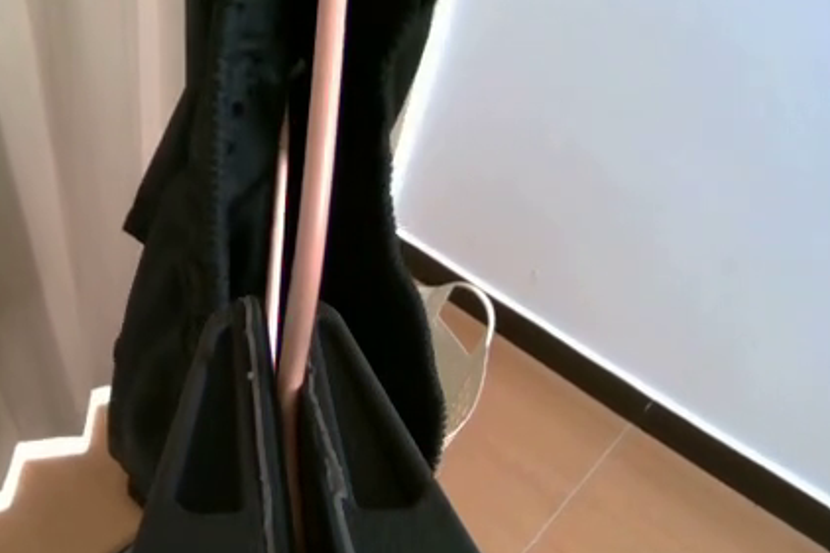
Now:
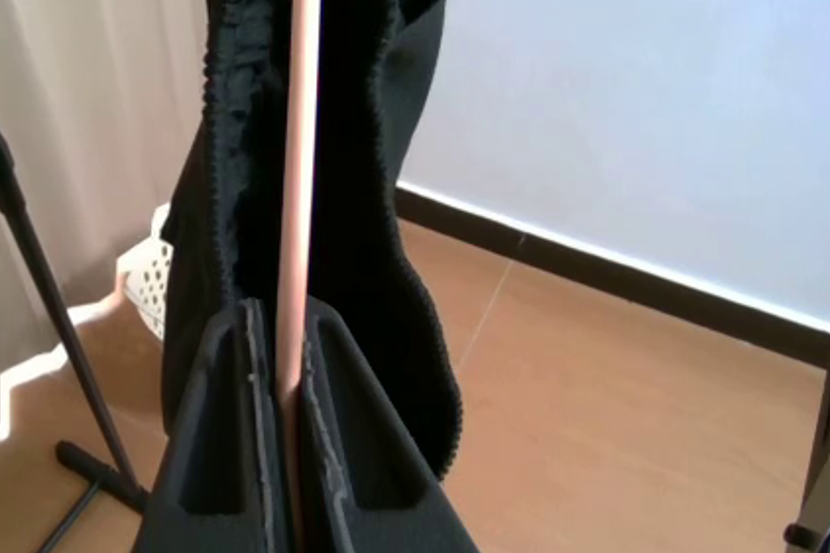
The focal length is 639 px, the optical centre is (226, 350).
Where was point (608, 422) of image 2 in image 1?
out of view
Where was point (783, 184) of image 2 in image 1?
out of view
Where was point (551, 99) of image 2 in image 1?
[718, 278]
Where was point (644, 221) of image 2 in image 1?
[790, 425]
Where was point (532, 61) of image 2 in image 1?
[706, 237]
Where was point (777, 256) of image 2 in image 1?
out of view
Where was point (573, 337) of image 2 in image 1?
[680, 522]
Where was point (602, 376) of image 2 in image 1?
out of view
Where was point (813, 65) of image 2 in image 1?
out of view
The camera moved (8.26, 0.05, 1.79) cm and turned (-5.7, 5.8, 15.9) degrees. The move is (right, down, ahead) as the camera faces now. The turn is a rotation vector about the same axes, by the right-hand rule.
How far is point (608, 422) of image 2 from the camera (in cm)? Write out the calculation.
In image 1: out of view, so can't triangulate
Depth ≈ 125.0 cm
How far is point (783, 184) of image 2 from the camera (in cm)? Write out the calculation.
In image 1: out of view, so can't triangulate
Depth ≈ 108.5 cm
